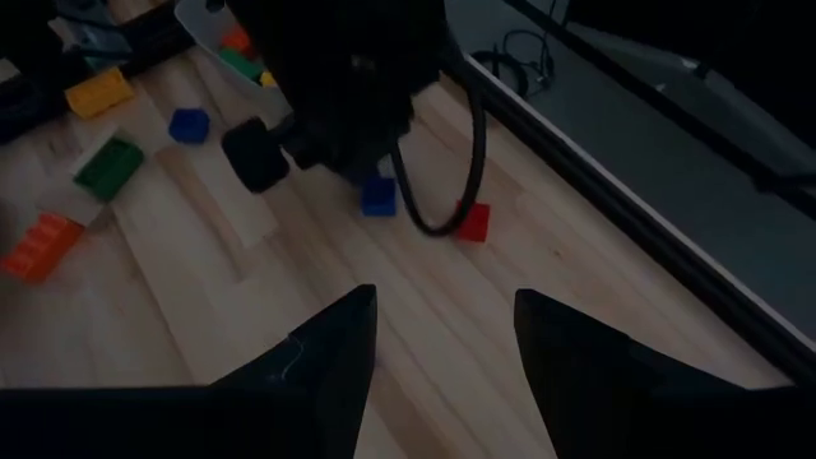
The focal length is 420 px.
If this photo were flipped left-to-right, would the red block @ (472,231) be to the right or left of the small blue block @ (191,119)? Left.
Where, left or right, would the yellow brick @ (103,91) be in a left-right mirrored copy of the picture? Right.
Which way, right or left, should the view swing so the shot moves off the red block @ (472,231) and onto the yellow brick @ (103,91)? Left.
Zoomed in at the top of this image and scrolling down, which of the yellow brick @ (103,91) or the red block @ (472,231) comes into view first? The yellow brick.
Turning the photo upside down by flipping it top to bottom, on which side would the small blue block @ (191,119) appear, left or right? Left.
